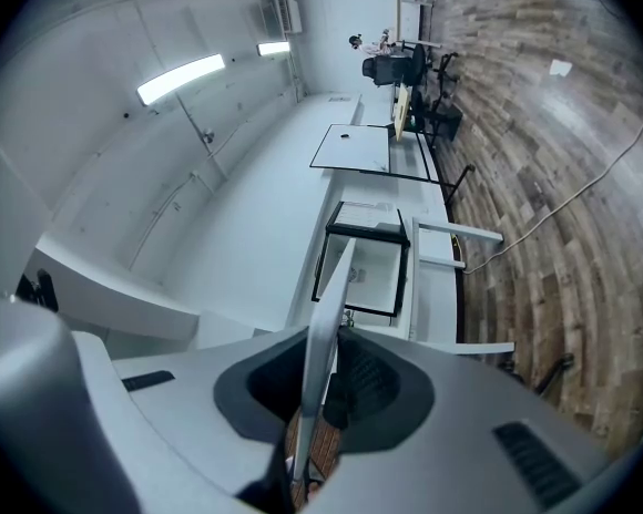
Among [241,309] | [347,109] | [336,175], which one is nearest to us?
[241,309]

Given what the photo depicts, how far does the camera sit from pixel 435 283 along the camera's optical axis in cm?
130.6

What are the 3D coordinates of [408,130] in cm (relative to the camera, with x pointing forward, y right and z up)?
(186.6, 125.0, 181.1)

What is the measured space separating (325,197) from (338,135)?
1028 mm

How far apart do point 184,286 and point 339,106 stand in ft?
12.819

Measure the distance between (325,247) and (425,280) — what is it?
1.009 m

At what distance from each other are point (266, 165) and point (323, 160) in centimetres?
82.4

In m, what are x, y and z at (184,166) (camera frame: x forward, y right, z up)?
(1.422, -1.542, 0.989)

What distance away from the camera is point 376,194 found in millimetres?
1769

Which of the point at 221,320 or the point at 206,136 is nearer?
the point at 221,320

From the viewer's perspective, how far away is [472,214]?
1194 millimetres

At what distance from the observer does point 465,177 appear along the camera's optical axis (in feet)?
4.234

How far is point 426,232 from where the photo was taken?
4.895 feet

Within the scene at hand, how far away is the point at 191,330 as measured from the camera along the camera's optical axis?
3.433 feet

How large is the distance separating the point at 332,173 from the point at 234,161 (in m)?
1.486

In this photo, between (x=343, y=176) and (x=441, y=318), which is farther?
(x=343, y=176)

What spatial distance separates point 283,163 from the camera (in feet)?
6.451

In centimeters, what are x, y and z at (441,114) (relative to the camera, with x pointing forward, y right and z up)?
(142.9, 153.8, 180.1)

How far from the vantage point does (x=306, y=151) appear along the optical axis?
2.021 meters

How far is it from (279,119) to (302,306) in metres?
3.380

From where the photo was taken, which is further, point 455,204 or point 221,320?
point 455,204

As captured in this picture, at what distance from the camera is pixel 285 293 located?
128.4 centimetres

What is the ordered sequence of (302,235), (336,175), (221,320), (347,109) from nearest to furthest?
(221,320) → (302,235) → (336,175) → (347,109)
